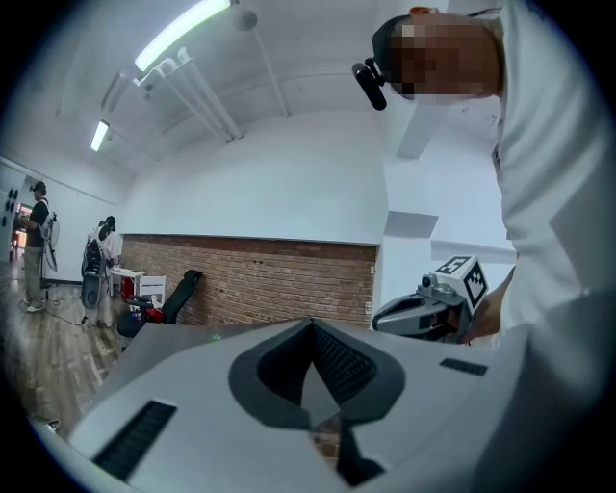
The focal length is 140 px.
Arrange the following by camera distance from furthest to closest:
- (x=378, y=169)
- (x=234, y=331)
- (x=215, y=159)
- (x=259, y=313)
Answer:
(x=215, y=159) → (x=259, y=313) → (x=378, y=169) → (x=234, y=331)

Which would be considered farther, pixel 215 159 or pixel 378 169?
pixel 215 159

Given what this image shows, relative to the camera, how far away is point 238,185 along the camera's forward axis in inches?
55.77

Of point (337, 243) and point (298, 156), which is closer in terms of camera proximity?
point (337, 243)

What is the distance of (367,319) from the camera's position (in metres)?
1.136

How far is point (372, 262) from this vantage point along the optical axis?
120.4cm

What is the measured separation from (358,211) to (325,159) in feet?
2.051

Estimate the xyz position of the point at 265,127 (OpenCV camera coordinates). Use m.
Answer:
(-0.561, -1.559, 1.515)

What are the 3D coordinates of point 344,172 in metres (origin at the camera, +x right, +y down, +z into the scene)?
(0.328, -0.690, 1.225)

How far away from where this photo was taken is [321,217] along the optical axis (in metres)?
1.203

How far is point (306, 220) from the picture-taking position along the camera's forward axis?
122.2 centimetres

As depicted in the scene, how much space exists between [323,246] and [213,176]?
1.622 metres

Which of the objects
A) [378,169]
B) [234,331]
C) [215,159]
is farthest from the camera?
[215,159]

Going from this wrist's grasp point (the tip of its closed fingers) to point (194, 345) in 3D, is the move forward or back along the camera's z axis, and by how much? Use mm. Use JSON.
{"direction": "forward", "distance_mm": 403}

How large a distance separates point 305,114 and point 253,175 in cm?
107.6

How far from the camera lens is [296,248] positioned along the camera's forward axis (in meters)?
1.339

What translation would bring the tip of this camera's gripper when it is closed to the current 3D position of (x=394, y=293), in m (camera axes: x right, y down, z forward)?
(0.625, 0.285, 0.843)

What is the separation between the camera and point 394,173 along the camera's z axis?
937mm

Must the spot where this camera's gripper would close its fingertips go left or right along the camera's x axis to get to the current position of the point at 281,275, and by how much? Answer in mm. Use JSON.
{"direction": "left", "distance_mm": 261}

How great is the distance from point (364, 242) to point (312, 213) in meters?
0.497

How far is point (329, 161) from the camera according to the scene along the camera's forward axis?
1268 mm

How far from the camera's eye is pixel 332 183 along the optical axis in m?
1.229

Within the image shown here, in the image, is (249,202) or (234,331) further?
(249,202)

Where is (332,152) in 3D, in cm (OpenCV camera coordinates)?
(24.0, -94.9, 128.0)

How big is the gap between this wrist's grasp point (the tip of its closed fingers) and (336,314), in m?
1.226

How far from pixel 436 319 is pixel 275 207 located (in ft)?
4.350

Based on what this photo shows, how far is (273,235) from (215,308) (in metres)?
1.097
